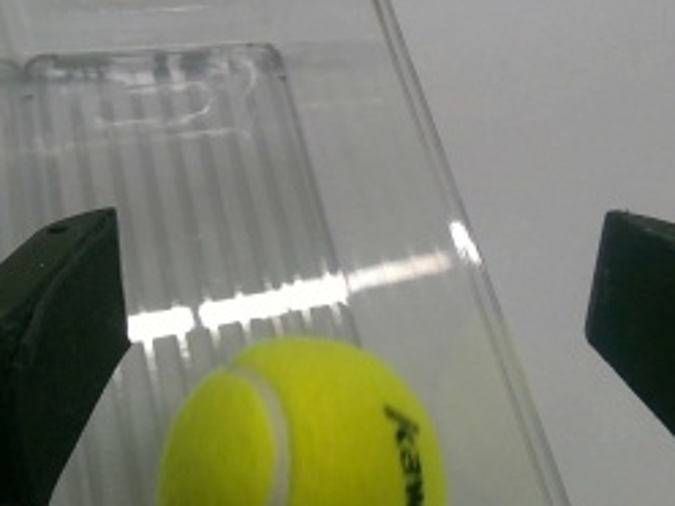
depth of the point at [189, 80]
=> around 21.8 centimeters
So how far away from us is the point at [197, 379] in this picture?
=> around 18.7 centimeters
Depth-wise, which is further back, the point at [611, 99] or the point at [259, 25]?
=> the point at [611, 99]
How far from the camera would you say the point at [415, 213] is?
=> around 22.8 centimeters
